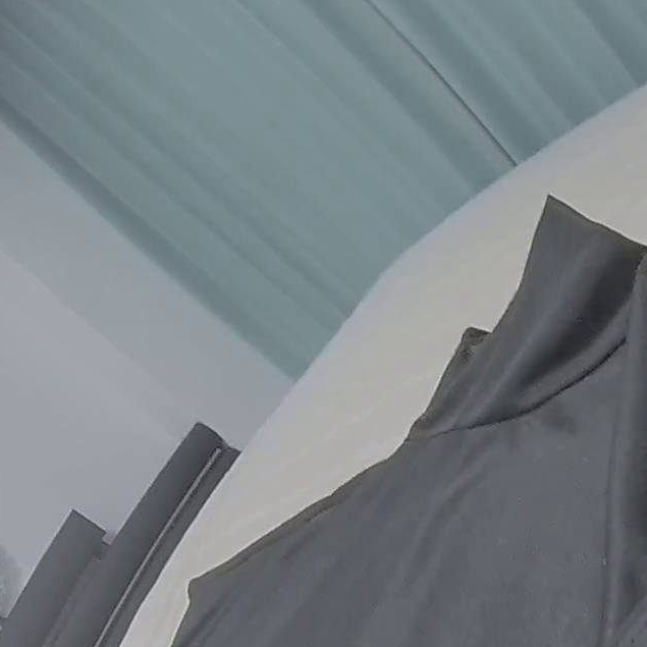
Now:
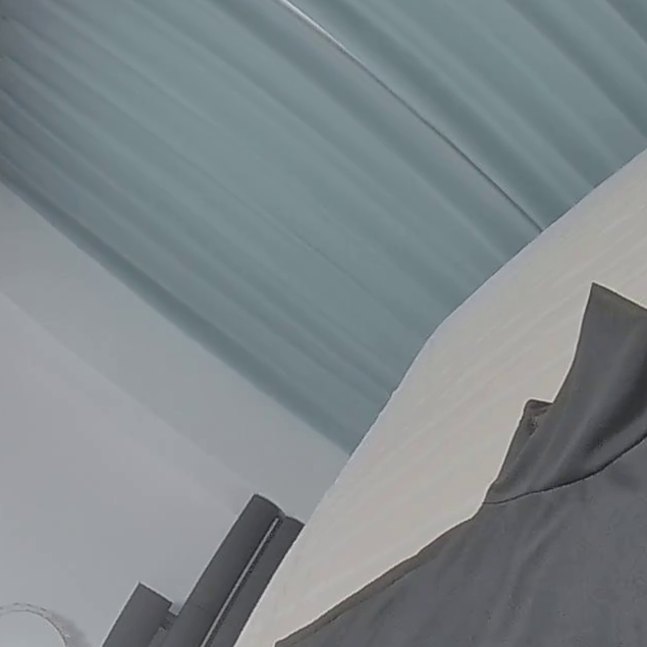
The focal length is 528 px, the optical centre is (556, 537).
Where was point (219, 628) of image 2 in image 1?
[151, 560]
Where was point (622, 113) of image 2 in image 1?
[616, 58]
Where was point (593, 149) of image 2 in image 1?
[582, 91]
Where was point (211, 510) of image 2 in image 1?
[152, 437]
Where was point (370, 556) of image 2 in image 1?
[292, 492]
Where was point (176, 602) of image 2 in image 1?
[110, 531]
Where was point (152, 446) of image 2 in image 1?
[94, 367]
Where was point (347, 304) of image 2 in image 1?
[308, 228]
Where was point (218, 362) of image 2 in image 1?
[169, 281]
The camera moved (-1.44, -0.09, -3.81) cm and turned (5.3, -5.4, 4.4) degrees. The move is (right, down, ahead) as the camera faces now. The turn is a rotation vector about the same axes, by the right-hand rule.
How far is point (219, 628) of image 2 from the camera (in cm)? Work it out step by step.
Match in image 1: (151, 560)
Lens distortion: too large to triangulate
Depth ≈ 202.7 cm
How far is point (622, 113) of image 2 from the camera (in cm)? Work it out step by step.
Match in image 1: (616, 58)
Lens distortion: too large to triangulate
Depth ≈ 116.5 cm
